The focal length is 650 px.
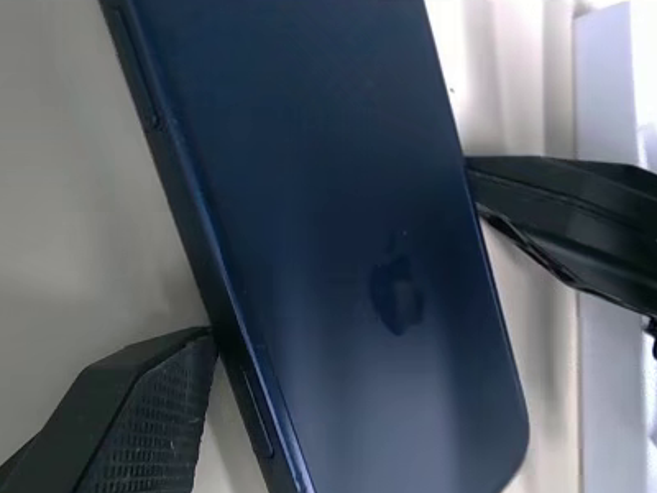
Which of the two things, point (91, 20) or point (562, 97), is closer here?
point (91, 20)

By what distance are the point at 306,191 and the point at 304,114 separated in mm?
13

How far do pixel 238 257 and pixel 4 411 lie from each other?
36 millimetres

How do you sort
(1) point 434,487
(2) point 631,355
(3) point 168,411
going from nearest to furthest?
(3) point 168,411
(1) point 434,487
(2) point 631,355

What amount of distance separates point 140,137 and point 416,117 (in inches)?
2.25

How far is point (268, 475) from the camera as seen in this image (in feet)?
0.33

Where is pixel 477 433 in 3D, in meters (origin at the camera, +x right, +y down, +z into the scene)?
(0.032, 0.040, 0.134)

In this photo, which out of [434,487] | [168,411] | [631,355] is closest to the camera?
[168,411]

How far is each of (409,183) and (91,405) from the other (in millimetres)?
77

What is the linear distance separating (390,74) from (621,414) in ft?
0.44

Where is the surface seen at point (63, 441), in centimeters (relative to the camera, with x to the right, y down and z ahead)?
(-2.6, 1.9, 6.4)

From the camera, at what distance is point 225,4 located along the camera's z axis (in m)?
0.10

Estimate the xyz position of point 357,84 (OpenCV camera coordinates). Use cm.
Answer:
(0.5, -2.9, 11.7)

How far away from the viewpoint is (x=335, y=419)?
0.10 m

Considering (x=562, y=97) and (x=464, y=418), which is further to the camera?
(x=562, y=97)

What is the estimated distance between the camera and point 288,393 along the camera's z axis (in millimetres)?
97

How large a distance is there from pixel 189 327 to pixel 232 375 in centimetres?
1.0

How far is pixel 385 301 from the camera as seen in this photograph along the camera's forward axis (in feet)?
0.38

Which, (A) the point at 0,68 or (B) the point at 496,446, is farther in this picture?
(B) the point at 496,446

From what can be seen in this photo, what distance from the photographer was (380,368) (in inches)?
4.44

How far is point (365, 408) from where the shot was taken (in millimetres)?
108

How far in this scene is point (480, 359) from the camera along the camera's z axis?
139mm

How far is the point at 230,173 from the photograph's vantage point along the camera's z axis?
96 millimetres
